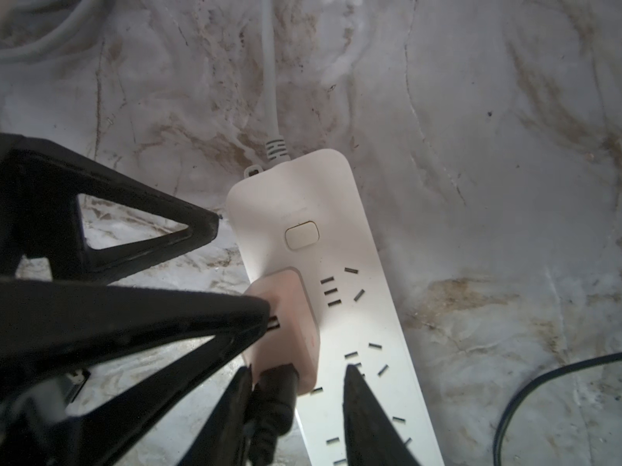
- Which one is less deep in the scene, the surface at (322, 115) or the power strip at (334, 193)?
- the power strip at (334, 193)
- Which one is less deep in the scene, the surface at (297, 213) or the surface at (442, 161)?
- the surface at (297, 213)
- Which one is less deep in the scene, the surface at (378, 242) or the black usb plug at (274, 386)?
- the black usb plug at (274, 386)
